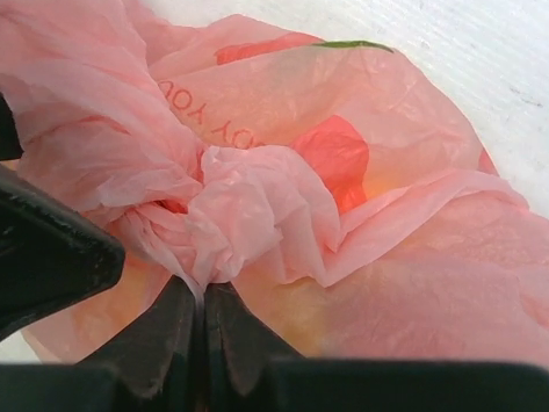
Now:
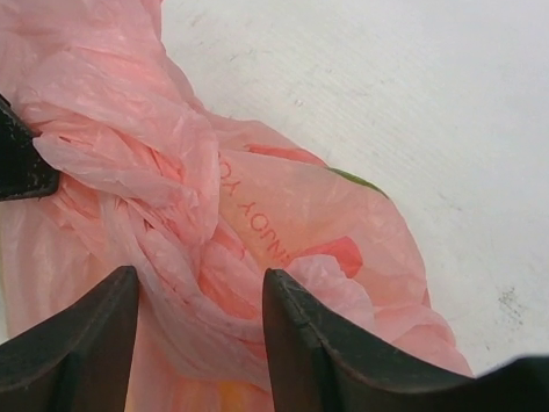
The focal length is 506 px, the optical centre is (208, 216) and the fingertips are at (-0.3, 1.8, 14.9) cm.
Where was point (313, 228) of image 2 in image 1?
[307, 122]
